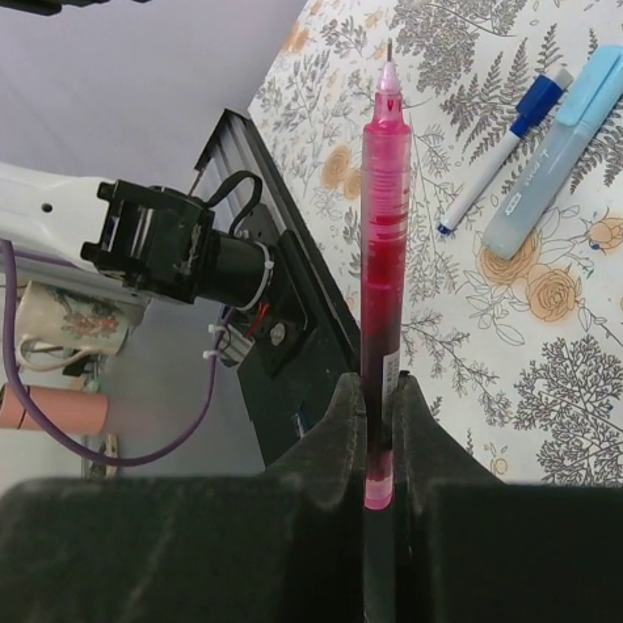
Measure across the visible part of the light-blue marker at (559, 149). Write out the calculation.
Real size ≈ 2.0 cm
Edge pixels: (544, 139), (576, 160)
Size in pixels = √((576 − 544)² + (160 − 139)²) = 38 px
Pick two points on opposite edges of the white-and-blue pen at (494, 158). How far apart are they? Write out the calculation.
Real size ≈ 11.3 cm
Edge pixels: (441, 231), (563, 68)
Size in pixels = √((563 − 441)² + (231 − 68)²) = 204 px
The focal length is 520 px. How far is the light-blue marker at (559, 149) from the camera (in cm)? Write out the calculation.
Depth = focal length × real size ÷ size in pixels = 520 × 2.0 ÷ 38 = 27.4 cm
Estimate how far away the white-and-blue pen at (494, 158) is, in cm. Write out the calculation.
Depth = focal length × real size ÷ size in pixels = 520 × 11.3 ÷ 204 = 28.8 cm
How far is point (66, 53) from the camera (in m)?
0.561
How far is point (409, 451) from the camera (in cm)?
8.9
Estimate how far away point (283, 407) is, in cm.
41.9
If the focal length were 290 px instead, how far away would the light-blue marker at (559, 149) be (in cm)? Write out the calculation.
Depth = focal length × real size ÷ size in pixels = 290 × 2.0 ÷ 38 = 15.3 cm
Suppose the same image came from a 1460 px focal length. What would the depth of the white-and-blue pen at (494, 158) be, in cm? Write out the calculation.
Depth = focal length × real size ÷ size in pixels = 1460 × 11.3 ÷ 204 = 80.9 cm
